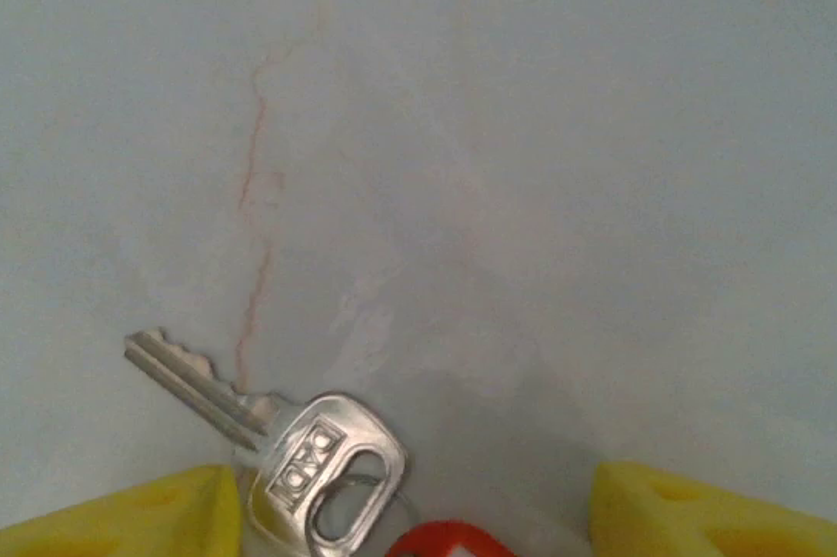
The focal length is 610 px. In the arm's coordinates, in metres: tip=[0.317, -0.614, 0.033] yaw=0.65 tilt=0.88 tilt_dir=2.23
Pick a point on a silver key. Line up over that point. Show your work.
Silver key: at (319, 471)
Spot straight below the gripper: (414, 495)
Gap right in the picture: about -0.015 m
Gap up in the picture: about 0.004 m
Picture right, in the arm's axes = (cos(yaw), sin(yaw)) = (cos(0.65), sin(0.65)) = (0.796, 0.605)
Picture up, in the arm's axes = (-sin(yaw), cos(yaw)) = (-0.605, 0.796)
Move = gap right * picture right + gap up * picture up = -0.015 * (0.796, 0.605) + 0.004 * (-0.605, 0.796) = (-0.014, -0.006) m
New position = tip + move = (0.317, -0.614) + (-0.014, -0.006) = (0.303, -0.620) m
Distance to move = sqrt((-0.014)^2 + (-0.006)^2) = 0.015 m
Already lined up (within 0.02 m)? 0.015 < 0.02, so yes
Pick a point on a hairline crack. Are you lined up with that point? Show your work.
Hairline crack: at (251, 157)
Spot straight below the gripper: (414, 495)
Gap right in the picture: about -0.031 m
Gap up in the picture: about 0.062 m
Picture right, in the arm's axes = (cos(yaw), sin(yaw)) = (cos(0.65), sin(0.65)) = (0.796, 0.605)
Picture up, in the arm's axes = (-sin(yaw), cos(yaw)) = (-0.605, 0.796)
Move = gap right * picture right + gap up * picture up = -0.031 * (0.796, 0.605) + 0.062 * (-0.605, 0.796) = (-0.062, 0.031) m
New position = tip + move = (0.317, -0.614) + (-0.062, 0.031) = (0.255, -0.583) m
Distance to move = sqrt((-0.062)^2 + 0.031^2) = 0.069 m
Lined up (within 0.02 m)? 0.069 >= 0.02, so no
